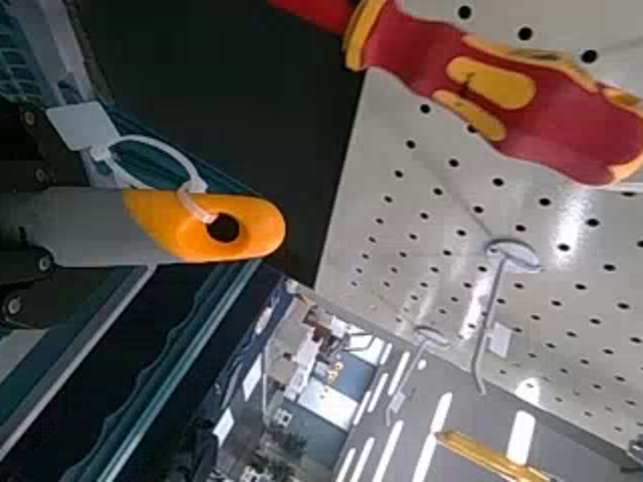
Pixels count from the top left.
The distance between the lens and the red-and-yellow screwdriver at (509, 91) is 134mm.
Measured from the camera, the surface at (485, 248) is 323mm away.
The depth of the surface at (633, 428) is 420mm.
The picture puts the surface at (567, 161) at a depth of 138mm.
